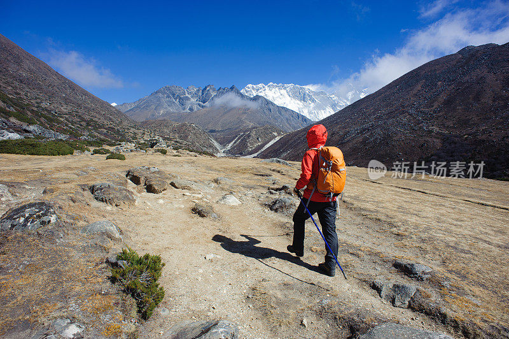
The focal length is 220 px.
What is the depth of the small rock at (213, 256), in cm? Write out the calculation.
Opposite edges: (204, 257), (220, 257)
True span ≈ 36.5 cm
Apparent span = 220 − 204 = 16 px
Depth = focal length × true span ÷ apparent span = 220 × 36.5 ÷ 16 = 501.9 cm
